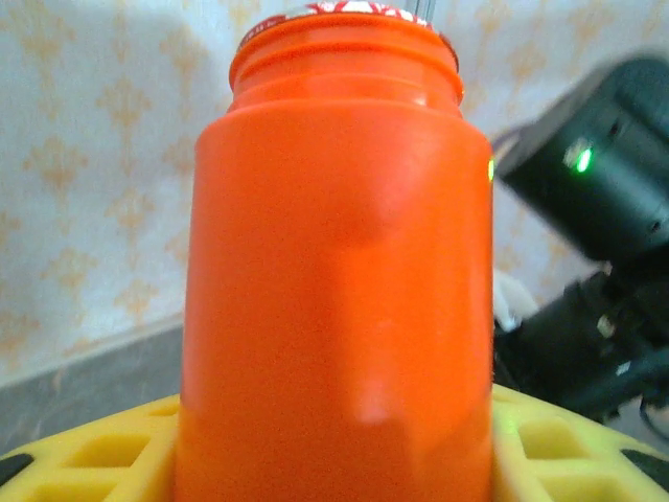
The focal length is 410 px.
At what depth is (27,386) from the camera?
0.437 meters

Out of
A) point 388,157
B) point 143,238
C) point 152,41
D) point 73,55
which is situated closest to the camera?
point 388,157

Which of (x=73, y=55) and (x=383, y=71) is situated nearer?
(x=383, y=71)

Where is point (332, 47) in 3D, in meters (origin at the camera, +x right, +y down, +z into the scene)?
(0.001, -0.030, 0.060)

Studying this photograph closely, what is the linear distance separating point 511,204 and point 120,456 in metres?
0.703

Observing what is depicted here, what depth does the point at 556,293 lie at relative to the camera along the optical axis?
0.659m

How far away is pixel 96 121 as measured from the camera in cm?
44.0

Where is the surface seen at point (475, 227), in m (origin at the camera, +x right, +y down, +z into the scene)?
(0.022, -0.004, 0.062)

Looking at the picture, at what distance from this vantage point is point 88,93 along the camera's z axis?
0.425 m

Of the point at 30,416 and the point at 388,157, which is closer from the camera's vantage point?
the point at 388,157

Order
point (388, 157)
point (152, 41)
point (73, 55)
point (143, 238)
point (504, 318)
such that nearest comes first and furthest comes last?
point (388, 157) < point (504, 318) < point (73, 55) < point (152, 41) < point (143, 238)

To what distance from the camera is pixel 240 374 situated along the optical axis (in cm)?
5.6

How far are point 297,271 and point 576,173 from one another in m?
0.144

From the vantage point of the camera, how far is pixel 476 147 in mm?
63

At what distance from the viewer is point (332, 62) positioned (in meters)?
0.060

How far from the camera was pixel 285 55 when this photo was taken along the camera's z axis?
62 mm

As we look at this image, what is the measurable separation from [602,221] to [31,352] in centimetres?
57.4

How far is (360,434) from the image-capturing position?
0.052m

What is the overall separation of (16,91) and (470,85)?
0.621 meters

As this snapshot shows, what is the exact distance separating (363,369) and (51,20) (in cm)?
48.2

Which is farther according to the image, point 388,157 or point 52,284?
point 52,284

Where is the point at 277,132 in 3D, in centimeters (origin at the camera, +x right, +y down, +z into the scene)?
(-0.7, -1.6, 5.5)

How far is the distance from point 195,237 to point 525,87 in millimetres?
692
